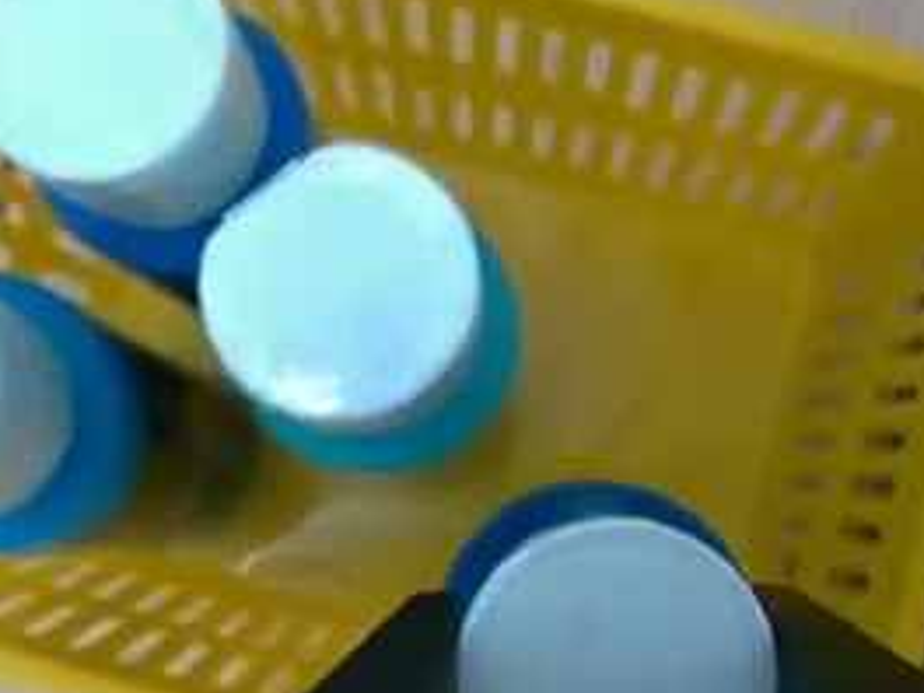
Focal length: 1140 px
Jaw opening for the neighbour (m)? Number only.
0.028

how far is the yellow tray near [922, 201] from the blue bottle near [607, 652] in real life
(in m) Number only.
0.108

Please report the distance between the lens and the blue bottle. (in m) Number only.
0.093

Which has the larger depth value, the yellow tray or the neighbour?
yellow tray

